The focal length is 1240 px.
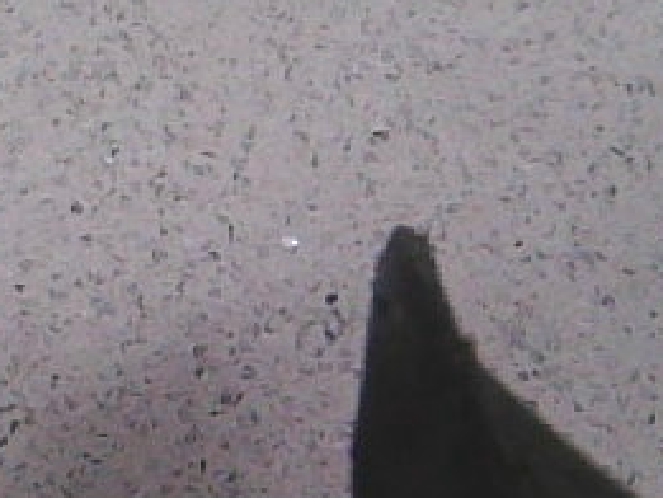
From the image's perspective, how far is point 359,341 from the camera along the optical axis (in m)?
0.276

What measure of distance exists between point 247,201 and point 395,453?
16.8 cm

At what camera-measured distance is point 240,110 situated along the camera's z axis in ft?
0.946

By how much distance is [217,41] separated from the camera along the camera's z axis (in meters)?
0.293

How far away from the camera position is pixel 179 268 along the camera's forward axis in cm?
27.4

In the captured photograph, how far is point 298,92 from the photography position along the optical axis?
0.958ft

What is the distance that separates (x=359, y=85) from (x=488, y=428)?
204 millimetres

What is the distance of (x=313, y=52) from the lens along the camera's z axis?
29.6 cm

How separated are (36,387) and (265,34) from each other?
3.90 inches

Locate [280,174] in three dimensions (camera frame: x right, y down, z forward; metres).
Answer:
(-0.011, -0.017, 0.285)

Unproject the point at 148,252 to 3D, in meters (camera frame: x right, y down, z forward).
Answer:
(-0.040, 0.001, 0.274)

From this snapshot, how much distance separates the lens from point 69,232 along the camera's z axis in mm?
273

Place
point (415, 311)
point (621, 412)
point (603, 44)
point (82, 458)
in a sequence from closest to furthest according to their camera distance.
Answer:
1. point (415, 311)
2. point (82, 458)
3. point (621, 412)
4. point (603, 44)

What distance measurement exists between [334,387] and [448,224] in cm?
4.6

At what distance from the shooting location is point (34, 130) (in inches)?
10.96

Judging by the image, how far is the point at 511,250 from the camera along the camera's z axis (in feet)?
0.944

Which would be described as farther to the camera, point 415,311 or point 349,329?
point 349,329

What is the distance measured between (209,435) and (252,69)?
0.086 meters

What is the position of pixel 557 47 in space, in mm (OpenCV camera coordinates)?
(54, -49, 306)

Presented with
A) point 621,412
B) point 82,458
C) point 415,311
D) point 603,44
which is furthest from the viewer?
point 603,44

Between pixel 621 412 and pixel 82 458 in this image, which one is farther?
pixel 621 412

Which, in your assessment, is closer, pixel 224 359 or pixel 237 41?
pixel 224 359
